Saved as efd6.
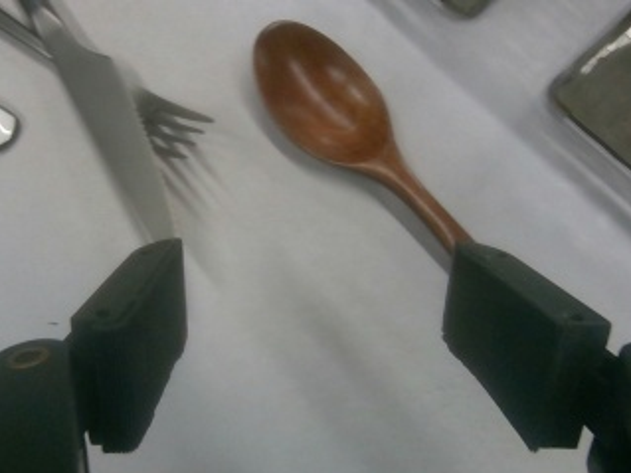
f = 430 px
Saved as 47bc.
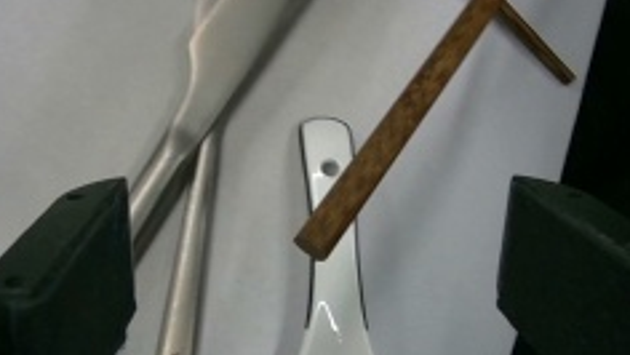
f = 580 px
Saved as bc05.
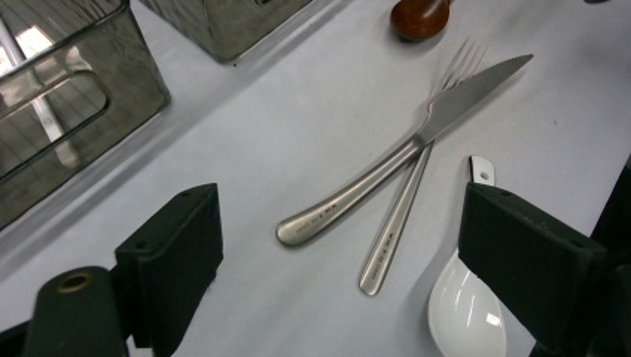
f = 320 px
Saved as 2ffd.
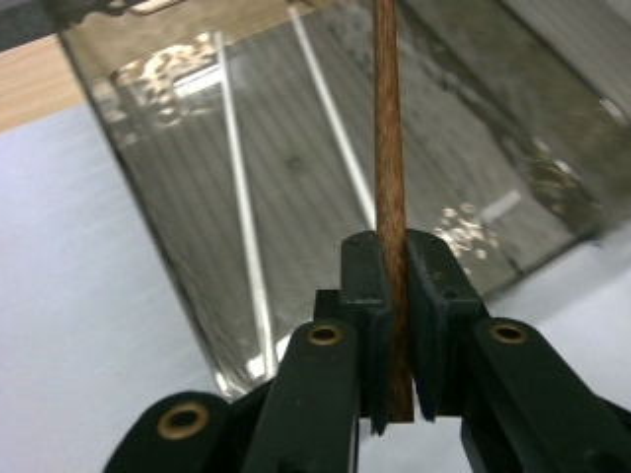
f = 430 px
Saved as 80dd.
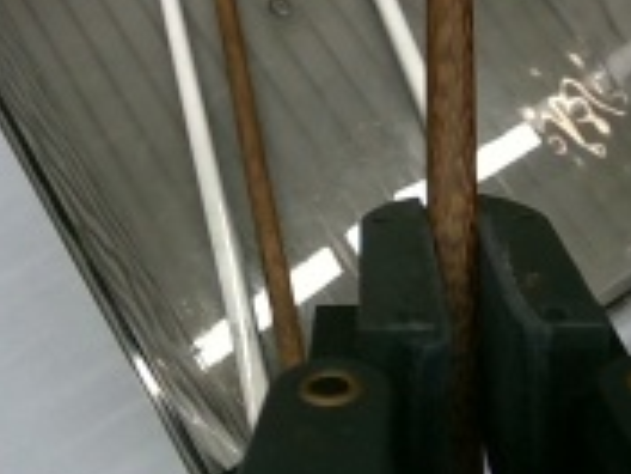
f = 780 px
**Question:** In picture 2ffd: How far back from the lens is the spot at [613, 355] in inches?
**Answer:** 8.1

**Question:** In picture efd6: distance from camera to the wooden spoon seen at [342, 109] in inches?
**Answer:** 6.4

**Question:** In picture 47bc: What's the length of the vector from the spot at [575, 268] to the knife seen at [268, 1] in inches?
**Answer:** 5.4

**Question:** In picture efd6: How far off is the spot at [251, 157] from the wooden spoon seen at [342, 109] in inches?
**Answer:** 1.6

